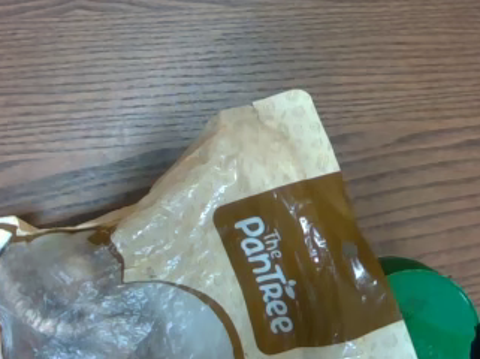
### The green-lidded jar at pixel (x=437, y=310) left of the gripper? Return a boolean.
False

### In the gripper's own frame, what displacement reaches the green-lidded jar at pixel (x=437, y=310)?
Right by 8.4 cm / down by 7.6 cm / forward by 9.3 cm

